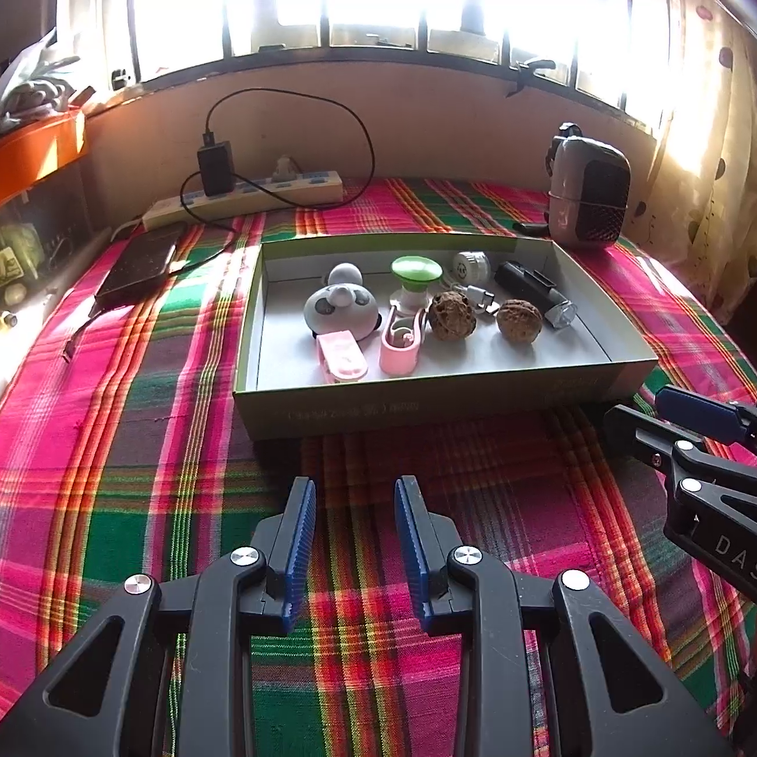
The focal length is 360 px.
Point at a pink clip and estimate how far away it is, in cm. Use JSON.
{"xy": [342, 361], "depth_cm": 16.8}
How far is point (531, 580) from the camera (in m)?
0.071
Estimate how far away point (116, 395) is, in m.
0.192
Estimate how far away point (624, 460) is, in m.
0.157
